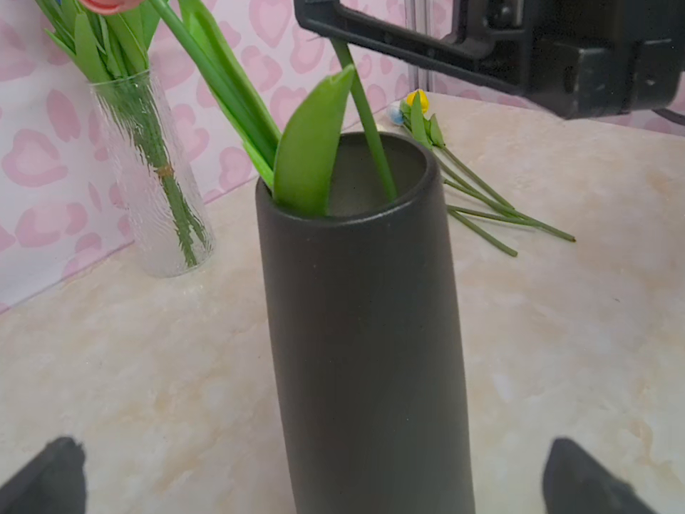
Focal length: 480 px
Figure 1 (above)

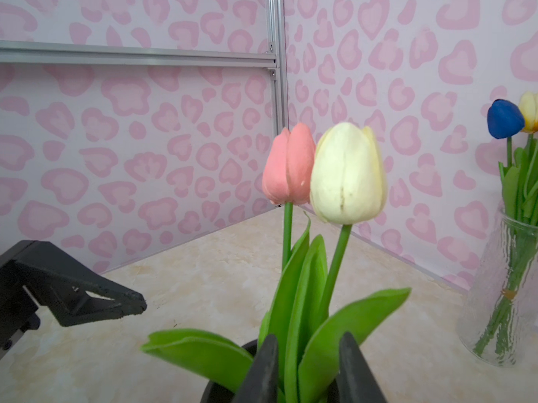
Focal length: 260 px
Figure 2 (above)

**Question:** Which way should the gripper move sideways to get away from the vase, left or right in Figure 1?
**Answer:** Right.

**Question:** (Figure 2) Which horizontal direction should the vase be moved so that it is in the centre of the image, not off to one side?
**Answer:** Left.

